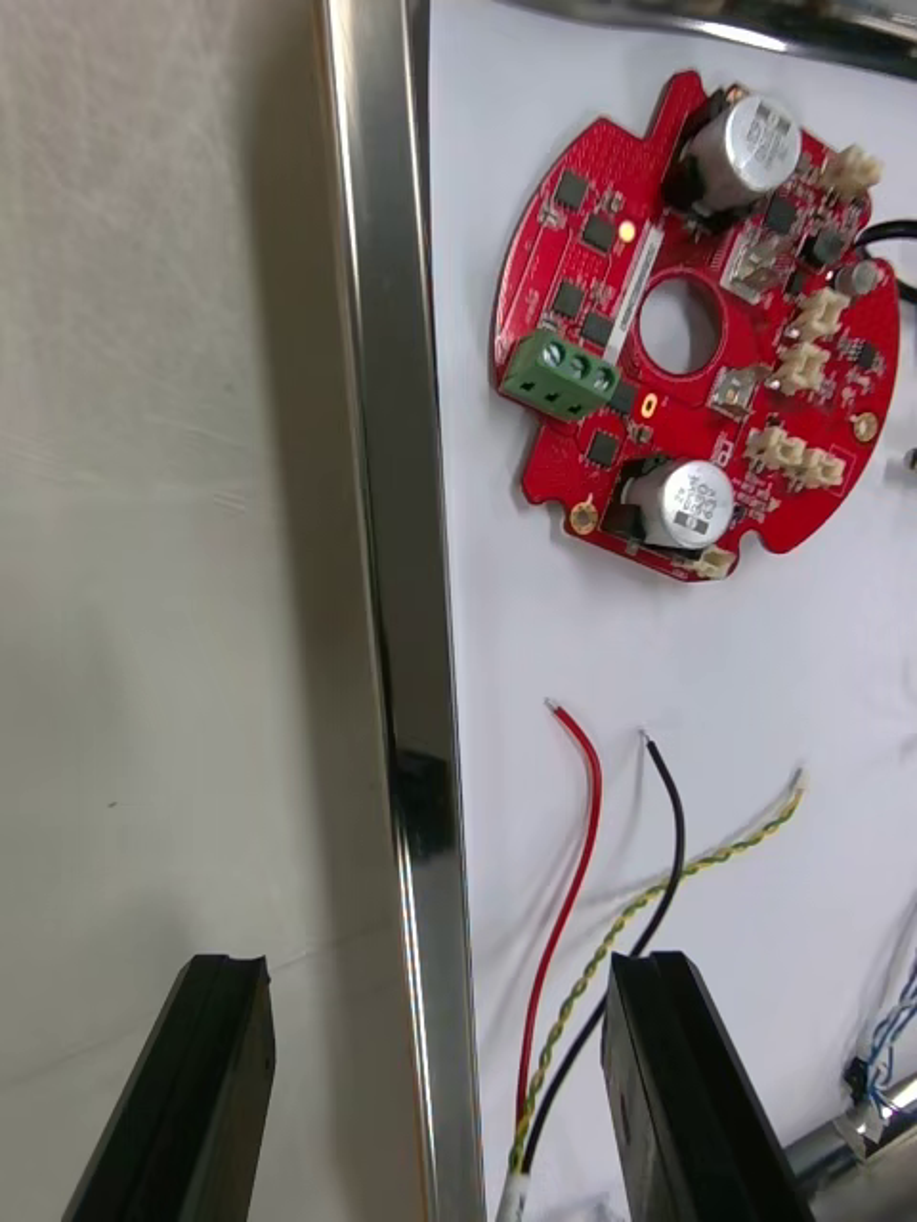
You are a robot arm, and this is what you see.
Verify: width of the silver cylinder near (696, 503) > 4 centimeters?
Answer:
No.
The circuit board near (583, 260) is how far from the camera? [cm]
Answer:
13.2 centimeters.
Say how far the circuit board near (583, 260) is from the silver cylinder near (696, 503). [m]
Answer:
0.047 meters.
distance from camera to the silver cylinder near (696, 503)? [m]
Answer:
0.129 meters.
